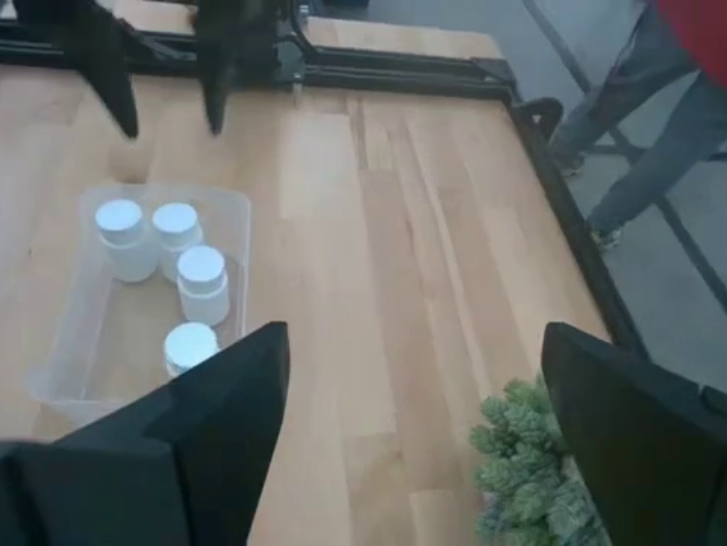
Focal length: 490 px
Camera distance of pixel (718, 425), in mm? 63
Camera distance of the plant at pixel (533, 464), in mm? 309
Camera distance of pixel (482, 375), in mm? 451
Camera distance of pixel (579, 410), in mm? 90
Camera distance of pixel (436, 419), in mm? 418
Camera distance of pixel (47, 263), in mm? 449
